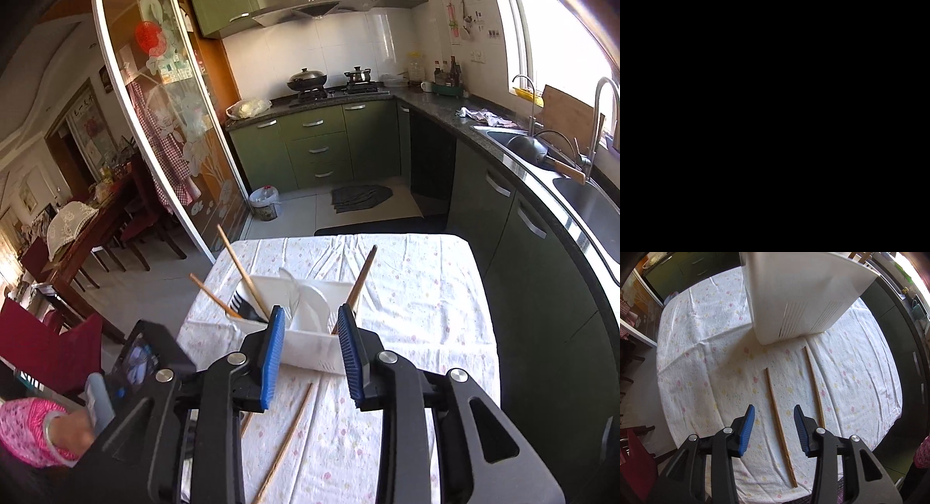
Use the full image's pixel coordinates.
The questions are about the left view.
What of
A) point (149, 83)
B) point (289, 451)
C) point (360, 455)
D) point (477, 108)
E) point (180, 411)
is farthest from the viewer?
point (477, 108)

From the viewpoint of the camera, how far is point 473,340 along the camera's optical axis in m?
0.298

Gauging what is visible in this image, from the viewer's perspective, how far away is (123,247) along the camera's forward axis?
94.22 inches

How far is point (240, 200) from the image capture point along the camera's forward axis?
1858 mm

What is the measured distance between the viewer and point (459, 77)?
3.470ft

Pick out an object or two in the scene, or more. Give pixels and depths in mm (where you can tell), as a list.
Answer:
- black fork (242, 308): 274 mm
- white utensil caddy (306, 345): 244 mm
- red chair (50, 345)

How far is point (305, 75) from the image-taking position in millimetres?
1433

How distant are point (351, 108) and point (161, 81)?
1.269 meters

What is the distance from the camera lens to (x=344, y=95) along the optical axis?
146.6 centimetres

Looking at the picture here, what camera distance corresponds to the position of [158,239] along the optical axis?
7.309 feet

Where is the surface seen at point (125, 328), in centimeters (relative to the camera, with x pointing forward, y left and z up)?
(145.1, 147.3, -58.6)

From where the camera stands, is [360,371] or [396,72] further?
[396,72]

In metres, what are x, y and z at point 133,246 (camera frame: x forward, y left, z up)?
(1.752, 1.587, 0.088)

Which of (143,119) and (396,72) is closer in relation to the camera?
(143,119)

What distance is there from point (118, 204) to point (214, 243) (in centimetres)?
110.6

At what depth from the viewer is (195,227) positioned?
4.023ft

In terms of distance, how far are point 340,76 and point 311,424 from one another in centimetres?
234.4

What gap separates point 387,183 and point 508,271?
1.536 metres
